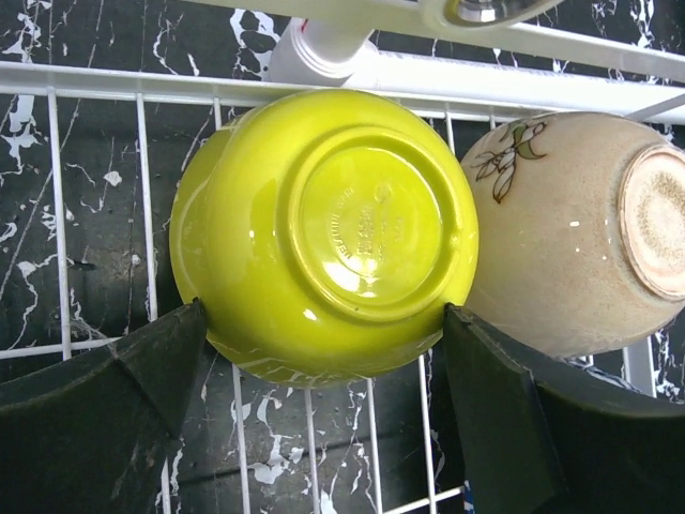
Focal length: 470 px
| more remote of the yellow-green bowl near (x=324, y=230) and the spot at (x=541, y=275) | the spot at (x=541, y=275) |
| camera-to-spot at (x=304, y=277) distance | 13 cm |
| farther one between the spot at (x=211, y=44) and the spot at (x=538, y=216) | the spot at (x=211, y=44) |
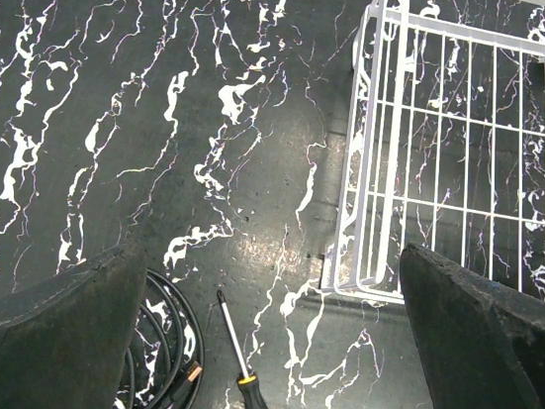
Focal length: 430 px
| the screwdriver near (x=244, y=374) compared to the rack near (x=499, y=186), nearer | the screwdriver |
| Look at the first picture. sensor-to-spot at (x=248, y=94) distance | 17 cm |
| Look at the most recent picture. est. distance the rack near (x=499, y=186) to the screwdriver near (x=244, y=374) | 30 cm |
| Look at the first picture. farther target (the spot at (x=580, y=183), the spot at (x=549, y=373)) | the spot at (x=580, y=183) |
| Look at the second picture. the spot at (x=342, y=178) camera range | 40 cm |
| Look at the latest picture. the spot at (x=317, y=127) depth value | 41 cm |
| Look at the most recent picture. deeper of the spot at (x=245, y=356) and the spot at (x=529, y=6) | the spot at (x=529, y=6) |
